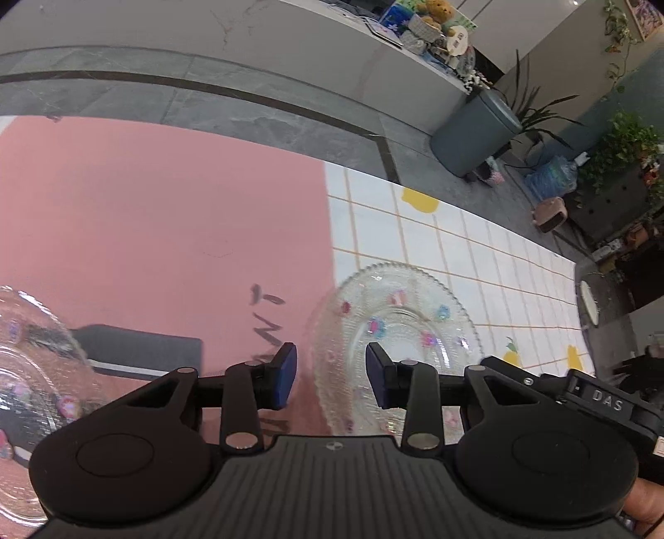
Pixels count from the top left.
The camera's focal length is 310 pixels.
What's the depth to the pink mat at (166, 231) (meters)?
Close to 0.166 meters.

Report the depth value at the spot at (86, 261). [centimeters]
I'd say 13.3 centimeters.

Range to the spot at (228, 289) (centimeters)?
I'd say 17.1 centimeters.

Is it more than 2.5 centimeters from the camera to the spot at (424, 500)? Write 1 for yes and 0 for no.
1

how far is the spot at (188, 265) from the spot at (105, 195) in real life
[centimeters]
Just about 7.7 centimeters.

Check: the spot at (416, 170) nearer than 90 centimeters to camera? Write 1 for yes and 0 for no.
0

